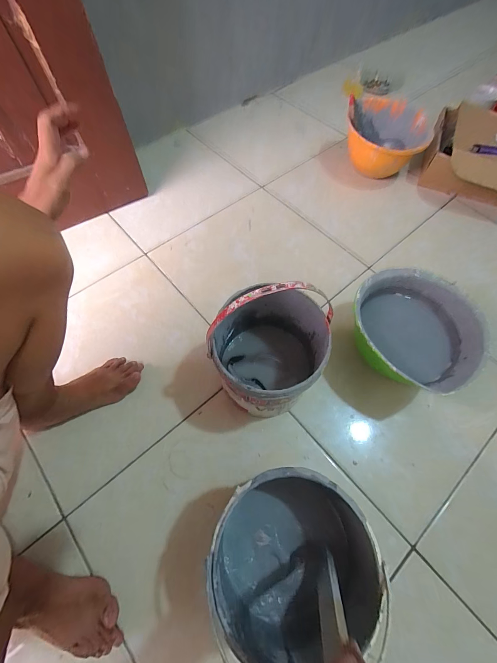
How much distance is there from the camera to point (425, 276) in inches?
21.92

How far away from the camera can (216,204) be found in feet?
2.75

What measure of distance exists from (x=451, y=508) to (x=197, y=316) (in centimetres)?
59.6

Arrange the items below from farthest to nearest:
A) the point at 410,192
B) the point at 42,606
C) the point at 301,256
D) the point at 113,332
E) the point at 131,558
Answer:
the point at 410,192, the point at 301,256, the point at 113,332, the point at 131,558, the point at 42,606

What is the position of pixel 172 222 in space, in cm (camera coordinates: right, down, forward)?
(-21.3, -30.6, 78.8)

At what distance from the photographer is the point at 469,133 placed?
2.914ft

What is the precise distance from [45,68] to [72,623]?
88.7 centimetres

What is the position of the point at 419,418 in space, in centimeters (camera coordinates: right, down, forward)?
(33.0, 16.8, 54.2)

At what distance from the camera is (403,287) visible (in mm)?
575

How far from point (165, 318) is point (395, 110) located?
97.4 cm

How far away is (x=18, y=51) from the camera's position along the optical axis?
48.4 centimetres

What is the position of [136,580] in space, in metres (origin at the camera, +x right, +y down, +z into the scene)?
(-0.172, 0.380, 0.430)

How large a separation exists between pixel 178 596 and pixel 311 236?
785mm

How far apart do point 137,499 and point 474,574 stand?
1.813 ft

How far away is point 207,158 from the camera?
897 mm

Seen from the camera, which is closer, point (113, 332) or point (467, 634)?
point (467, 634)

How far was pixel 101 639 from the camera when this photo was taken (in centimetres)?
36.7

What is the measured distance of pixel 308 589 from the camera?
380 millimetres

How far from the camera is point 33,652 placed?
38.4 cm

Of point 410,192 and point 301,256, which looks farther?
point 410,192

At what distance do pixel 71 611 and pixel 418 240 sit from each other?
1.02 metres

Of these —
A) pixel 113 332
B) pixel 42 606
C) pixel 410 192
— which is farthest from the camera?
pixel 410 192

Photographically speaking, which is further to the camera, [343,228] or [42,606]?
[343,228]
